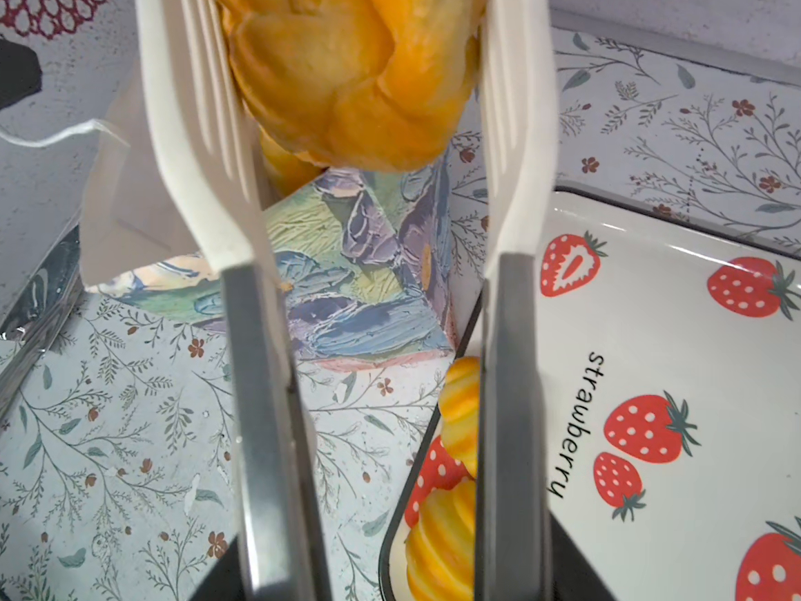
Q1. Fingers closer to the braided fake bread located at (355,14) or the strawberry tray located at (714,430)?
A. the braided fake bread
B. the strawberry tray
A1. A

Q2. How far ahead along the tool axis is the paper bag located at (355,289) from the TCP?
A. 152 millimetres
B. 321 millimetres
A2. A

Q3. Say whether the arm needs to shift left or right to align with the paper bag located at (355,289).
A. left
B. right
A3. A

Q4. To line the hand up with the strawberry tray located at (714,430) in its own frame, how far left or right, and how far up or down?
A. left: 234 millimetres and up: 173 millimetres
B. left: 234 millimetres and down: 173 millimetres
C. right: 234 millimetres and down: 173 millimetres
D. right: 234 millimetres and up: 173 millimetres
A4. C

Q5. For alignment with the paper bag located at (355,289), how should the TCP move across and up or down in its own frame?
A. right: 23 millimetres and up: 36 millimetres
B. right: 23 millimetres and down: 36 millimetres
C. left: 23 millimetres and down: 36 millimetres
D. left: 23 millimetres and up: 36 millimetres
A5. C

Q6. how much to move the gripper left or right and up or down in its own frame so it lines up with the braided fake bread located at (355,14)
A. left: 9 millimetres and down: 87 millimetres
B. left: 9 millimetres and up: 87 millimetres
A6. B

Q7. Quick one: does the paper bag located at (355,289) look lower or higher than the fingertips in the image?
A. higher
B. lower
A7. A

